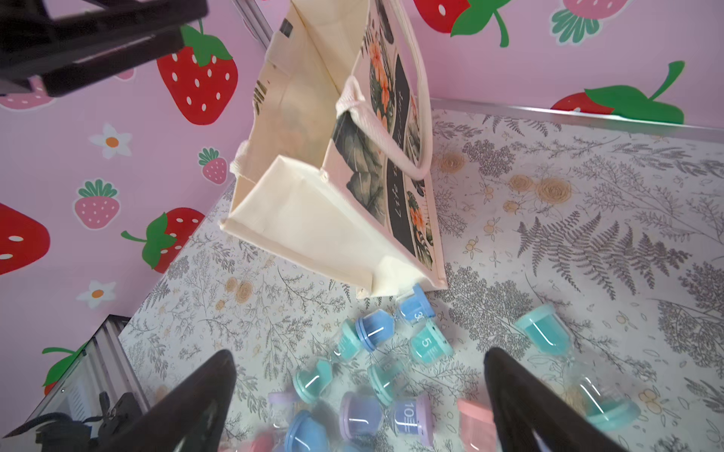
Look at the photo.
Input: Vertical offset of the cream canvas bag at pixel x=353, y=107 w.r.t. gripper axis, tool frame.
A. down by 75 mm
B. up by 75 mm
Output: B. up by 75 mm
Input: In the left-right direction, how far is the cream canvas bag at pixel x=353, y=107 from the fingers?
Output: left by 5 mm
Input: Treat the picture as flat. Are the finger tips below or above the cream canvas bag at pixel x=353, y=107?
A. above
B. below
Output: B. below
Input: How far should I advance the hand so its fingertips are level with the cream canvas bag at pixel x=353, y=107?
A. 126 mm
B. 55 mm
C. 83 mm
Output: A. 126 mm
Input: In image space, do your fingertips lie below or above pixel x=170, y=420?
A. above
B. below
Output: A. above
